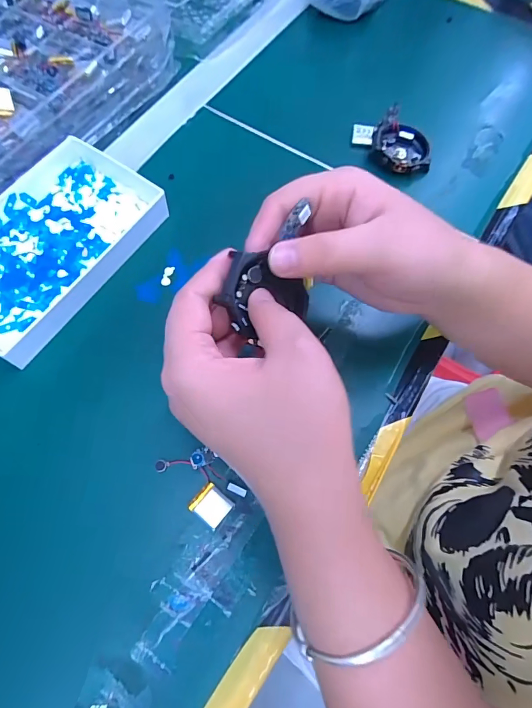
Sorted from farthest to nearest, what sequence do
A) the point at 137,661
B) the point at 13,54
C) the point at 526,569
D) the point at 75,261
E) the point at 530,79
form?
1. the point at 530,79
2. the point at 13,54
3. the point at 75,261
4. the point at 137,661
5. the point at 526,569

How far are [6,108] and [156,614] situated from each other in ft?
1.298

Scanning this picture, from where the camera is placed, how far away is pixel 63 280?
0.977 ft

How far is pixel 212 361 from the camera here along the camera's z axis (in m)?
0.157

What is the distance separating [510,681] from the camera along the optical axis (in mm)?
172

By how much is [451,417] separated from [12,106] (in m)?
0.484

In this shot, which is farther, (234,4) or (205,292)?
(234,4)

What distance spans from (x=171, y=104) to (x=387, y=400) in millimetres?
344

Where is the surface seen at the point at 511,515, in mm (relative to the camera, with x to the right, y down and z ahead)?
(145, 98, 228)

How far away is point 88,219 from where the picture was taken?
317mm

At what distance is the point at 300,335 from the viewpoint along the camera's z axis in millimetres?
166

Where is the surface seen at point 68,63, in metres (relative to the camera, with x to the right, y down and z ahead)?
(-0.169, -0.243, 0.337)

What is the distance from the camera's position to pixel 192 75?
1.316 feet

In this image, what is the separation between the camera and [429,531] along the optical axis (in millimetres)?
258

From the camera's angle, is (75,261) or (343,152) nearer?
(75,261)

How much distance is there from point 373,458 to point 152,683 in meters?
0.189

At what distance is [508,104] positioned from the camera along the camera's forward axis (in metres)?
0.433

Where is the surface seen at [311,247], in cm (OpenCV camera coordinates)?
(2.1, -4.9, 19.0)

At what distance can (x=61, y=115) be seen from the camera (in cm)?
33.1

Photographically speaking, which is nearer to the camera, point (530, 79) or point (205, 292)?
point (205, 292)

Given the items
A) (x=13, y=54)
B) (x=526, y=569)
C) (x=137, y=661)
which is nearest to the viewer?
(x=526, y=569)

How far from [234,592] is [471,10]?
63.1 cm

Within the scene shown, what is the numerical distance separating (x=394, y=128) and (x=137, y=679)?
1.514ft
